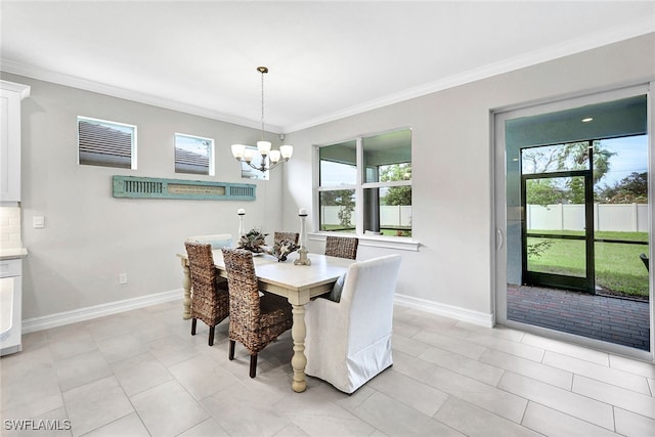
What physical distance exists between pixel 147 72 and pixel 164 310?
2.81 m

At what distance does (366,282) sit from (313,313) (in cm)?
50

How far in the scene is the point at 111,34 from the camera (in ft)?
8.38

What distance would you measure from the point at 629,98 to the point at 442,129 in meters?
1.59

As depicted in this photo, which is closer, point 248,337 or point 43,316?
point 248,337

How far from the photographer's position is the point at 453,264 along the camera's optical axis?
3527 millimetres

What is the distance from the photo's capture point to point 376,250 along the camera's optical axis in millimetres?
4320

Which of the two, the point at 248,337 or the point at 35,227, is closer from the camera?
the point at 248,337

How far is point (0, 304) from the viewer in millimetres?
2664

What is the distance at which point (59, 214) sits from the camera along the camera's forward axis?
3.37 m

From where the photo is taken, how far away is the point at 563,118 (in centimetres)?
295

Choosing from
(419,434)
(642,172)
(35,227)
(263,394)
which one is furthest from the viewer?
(35,227)

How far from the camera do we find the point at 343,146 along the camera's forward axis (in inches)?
192

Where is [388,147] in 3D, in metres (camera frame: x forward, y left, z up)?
(4.38, -0.88, 1.02)

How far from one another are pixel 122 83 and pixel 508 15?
400 cm

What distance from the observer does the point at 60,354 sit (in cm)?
268

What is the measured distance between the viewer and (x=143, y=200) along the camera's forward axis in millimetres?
3977

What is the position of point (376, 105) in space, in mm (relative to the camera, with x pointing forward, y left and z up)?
(4180, -673, 1559)

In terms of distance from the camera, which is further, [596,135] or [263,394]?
[596,135]

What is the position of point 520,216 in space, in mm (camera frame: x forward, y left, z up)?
(3250, -2077, 22)

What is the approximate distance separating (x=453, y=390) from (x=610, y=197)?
2.24 metres

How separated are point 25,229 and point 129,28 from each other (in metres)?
2.39

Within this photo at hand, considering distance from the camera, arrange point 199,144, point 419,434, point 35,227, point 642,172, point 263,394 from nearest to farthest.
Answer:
point 419,434
point 263,394
point 642,172
point 35,227
point 199,144
